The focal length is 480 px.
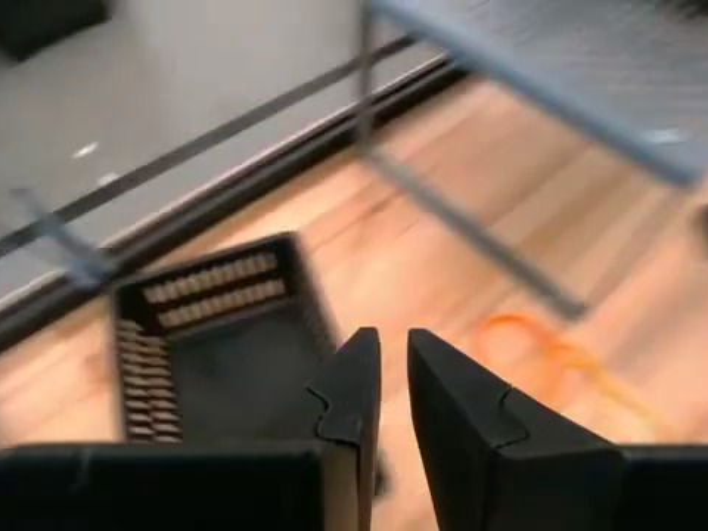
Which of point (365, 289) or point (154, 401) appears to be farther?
point (365, 289)

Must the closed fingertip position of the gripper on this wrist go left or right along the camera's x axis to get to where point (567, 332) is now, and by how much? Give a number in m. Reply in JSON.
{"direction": "right", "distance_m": 0.128}

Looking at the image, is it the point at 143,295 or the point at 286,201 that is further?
the point at 286,201

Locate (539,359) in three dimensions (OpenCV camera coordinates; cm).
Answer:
(11.6, 5.9, 29.8)

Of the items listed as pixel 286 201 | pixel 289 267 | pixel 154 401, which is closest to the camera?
pixel 154 401

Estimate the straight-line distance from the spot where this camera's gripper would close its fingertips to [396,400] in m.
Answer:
0.188

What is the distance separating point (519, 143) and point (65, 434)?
0.390 meters

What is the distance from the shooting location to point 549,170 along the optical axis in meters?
0.385

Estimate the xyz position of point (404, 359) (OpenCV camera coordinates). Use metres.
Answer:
(0.032, 0.059, 0.302)

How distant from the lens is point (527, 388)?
0.947 feet

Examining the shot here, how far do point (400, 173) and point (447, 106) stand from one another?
9.2 centimetres

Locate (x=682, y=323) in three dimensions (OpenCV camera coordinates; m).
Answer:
(0.215, 0.038, 0.310)

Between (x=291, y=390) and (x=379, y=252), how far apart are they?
116mm

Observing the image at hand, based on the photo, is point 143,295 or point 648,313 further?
point 648,313

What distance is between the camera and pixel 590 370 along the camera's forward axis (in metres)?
0.294

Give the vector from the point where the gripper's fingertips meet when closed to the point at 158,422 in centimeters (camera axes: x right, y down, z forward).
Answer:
(-11.8, 6.7, 15.4)

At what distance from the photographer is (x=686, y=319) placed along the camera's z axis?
0.312m

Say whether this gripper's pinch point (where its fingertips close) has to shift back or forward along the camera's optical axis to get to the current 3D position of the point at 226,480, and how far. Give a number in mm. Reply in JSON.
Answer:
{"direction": "back", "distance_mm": 75}

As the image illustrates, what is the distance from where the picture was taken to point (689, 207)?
361 millimetres

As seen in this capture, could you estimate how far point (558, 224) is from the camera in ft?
1.167

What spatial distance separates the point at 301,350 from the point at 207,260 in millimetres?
82

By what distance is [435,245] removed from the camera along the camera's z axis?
34.8cm

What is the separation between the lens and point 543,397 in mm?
286

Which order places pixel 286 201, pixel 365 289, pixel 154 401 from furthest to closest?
1. pixel 286 201
2. pixel 365 289
3. pixel 154 401

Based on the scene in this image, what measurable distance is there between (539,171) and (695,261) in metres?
0.127

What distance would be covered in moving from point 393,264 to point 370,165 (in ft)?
0.319

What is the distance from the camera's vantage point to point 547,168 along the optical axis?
0.386 m
